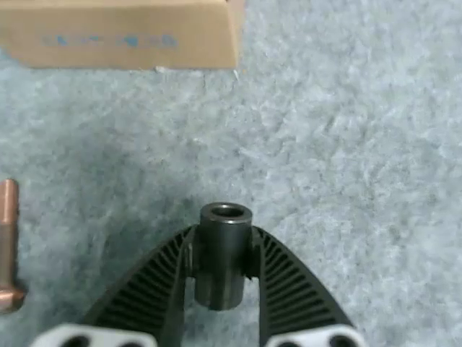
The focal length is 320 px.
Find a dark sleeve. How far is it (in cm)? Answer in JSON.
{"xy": [224, 268], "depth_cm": 11.9}
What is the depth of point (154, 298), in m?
0.09
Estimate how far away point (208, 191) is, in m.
0.18
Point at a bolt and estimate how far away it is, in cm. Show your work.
Pixel: (8, 246)
Endpoints: (12, 179), (12, 311)
Apparent size = 311 - 179 = 132 px
True size ≈ 7.3 cm
Depth = focal length * true size / apparent size = 320 * 7.3 / 132 = 17.7 cm
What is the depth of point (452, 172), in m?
0.17
